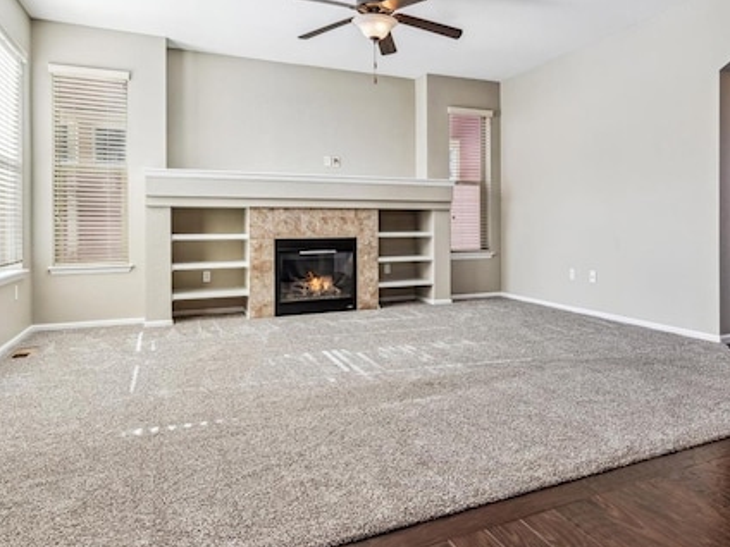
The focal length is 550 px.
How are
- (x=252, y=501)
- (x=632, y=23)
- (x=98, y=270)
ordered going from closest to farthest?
(x=252, y=501), (x=632, y=23), (x=98, y=270)

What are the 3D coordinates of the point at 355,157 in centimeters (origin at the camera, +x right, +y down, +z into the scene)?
(-10, -153, 720)

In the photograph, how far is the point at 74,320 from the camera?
19.6ft

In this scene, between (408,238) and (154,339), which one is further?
(408,238)

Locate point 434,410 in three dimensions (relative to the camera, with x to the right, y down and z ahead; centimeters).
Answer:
(39, 74, 301)

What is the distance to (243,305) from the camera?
6828mm

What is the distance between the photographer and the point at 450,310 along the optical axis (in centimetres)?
645

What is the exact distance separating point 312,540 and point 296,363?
2.37 m

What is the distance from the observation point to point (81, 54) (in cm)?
581

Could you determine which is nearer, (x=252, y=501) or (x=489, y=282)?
(x=252, y=501)

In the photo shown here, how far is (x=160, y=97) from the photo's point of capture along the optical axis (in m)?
6.06

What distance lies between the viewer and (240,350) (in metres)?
4.69

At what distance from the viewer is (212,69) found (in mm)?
6561

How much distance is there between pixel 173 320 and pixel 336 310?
5.74 feet

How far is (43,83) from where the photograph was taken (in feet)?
18.7

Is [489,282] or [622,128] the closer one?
[622,128]

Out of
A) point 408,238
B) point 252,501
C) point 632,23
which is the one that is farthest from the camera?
point 408,238

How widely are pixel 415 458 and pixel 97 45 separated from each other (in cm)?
550

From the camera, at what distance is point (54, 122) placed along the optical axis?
578 centimetres

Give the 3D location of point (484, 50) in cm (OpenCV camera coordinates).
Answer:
(139, -258, 607)

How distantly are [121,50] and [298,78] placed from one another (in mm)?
1937

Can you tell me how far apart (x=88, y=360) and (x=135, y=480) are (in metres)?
2.47

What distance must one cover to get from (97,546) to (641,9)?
18.1 feet
